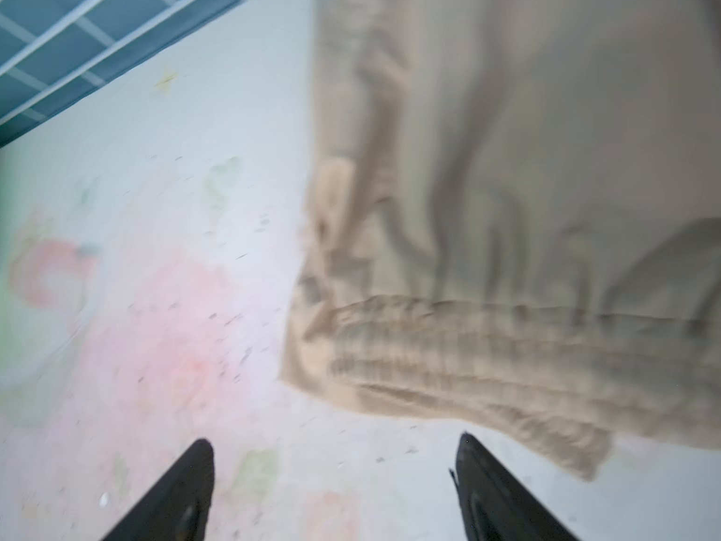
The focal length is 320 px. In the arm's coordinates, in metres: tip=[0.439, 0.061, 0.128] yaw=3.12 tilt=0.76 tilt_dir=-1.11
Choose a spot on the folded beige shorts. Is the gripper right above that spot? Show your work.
Folded beige shorts: at (530, 213)
Going straight down, the gripper lands at: (399, 391)
Gap right in the image ~ 0.071 m
Gap up in the image ~ 0.082 m
Image right, in the arm's axes = (cos(yaw), sin(yaw)) = (cos(3.12), sin(3.12)) = (-1.000, 0.022)
Image up, in the arm's axes = (-sin(yaw), cos(yaw)) = (-0.022, -1.000)
Move = gap right * image right + gap up * image up = 0.071 * (-1.000, 0.022) + 0.082 * (-0.022, -1.000) = (-0.073, -0.080) m
Target = tip + move = (0.439, 0.061) + (-0.073, -0.080) = (0.366, -0.019) m
Distance to move = sqrt((-0.073)**2 + (-0.080)**2) = 0.108 m
Lined up (within 0.02 m)? 0.108 >= 0.02, so no
